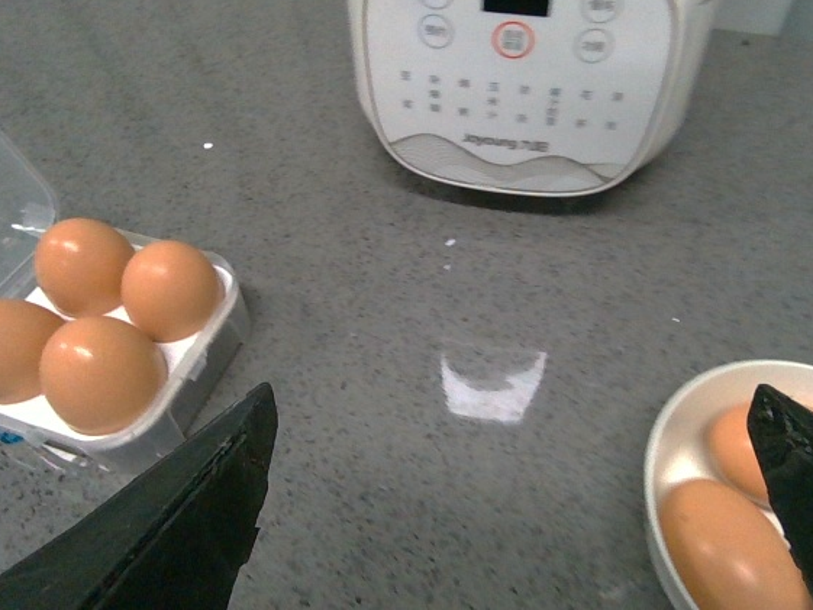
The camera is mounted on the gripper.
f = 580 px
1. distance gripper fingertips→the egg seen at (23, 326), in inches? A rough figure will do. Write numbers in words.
nine inches
